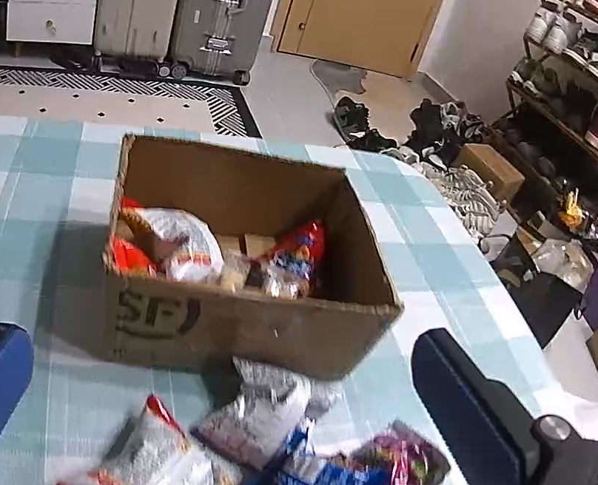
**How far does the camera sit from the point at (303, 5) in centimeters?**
235 cm

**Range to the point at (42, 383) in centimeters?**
33 cm

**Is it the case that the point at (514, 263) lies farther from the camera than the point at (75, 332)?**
yes

